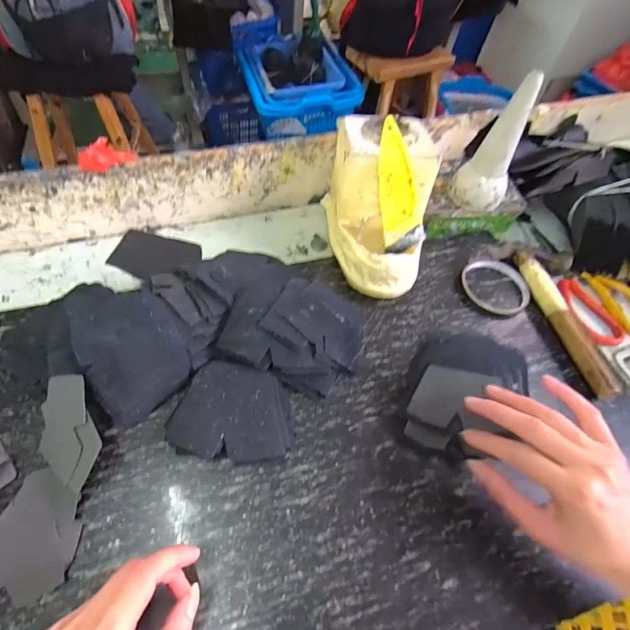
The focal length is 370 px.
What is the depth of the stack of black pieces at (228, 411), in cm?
34.5
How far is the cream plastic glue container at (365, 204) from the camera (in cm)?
43.9
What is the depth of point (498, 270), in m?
0.454
